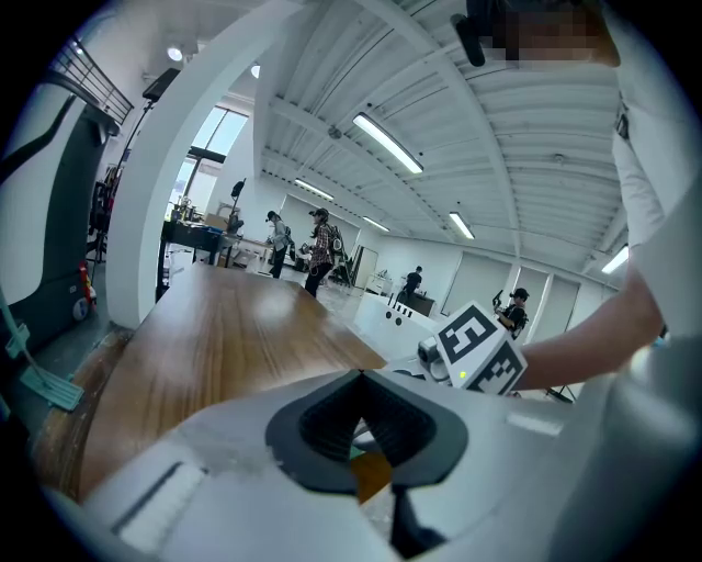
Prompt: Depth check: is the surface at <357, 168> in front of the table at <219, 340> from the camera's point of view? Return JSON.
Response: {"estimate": false}

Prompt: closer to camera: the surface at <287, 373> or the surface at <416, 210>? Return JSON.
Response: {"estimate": "surface at <287, 373>"}

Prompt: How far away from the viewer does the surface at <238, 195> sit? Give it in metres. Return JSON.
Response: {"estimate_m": 2.11}

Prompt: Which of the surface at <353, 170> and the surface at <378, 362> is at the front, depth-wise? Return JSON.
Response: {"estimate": "surface at <378, 362>"}

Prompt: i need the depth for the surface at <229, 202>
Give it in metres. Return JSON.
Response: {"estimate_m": 4.07}

